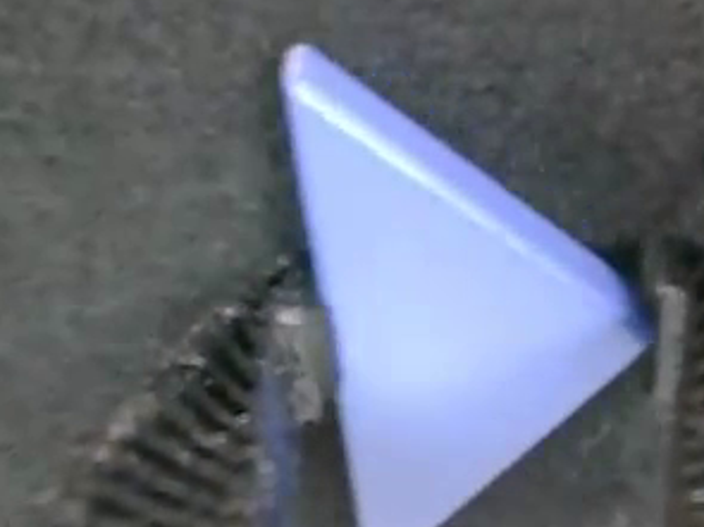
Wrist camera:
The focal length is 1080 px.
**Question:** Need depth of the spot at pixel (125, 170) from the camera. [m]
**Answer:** 0.116 m.

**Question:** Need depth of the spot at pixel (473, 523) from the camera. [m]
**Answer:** 0.148 m.

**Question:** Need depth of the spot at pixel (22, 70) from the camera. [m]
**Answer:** 0.109 m.

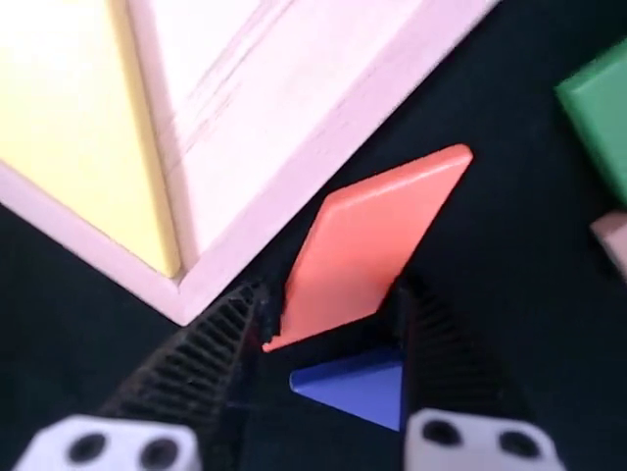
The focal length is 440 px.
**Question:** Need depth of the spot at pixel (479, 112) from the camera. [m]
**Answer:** 0.105 m.

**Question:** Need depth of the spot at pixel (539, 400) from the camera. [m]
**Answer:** 0.141 m.

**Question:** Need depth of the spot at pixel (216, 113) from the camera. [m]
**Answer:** 0.106 m.

